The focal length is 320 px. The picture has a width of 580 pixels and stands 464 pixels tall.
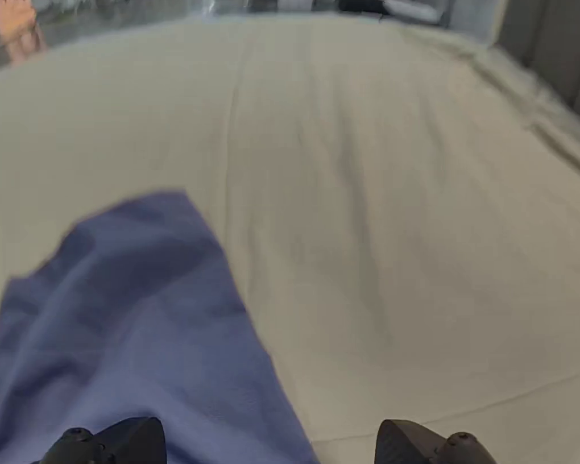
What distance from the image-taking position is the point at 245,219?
19.2 cm

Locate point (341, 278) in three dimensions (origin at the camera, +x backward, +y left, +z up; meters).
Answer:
(-0.169, -0.027, -0.024)

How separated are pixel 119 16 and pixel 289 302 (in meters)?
4.089

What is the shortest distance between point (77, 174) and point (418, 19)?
2.325m

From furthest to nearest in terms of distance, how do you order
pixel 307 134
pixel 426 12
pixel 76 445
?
1. pixel 426 12
2. pixel 307 134
3. pixel 76 445

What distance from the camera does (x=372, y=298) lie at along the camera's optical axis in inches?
6.36

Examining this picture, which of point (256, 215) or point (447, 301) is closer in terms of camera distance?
point (447, 301)

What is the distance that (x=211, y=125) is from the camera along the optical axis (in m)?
0.260

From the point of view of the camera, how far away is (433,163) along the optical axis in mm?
241

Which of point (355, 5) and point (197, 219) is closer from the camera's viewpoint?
point (197, 219)

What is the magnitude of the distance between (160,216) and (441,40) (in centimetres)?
59.1

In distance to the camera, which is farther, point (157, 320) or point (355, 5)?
point (355, 5)

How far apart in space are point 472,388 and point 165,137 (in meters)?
0.274

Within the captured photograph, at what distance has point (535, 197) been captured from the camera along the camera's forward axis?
22.9 cm

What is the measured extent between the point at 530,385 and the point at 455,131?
232mm

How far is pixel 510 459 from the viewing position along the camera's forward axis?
4.20 inches

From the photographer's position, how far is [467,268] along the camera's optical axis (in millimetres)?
178

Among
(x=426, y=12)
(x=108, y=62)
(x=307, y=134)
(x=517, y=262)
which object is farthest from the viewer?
(x=426, y=12)

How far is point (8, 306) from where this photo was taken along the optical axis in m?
0.151

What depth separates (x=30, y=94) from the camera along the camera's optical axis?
349 millimetres

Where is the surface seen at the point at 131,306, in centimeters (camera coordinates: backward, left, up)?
(-15.7, 8.6, -3.8)

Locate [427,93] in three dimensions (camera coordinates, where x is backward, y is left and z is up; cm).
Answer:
(-32.8, -15.5, 16.0)

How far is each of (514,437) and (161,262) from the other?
8.39 inches
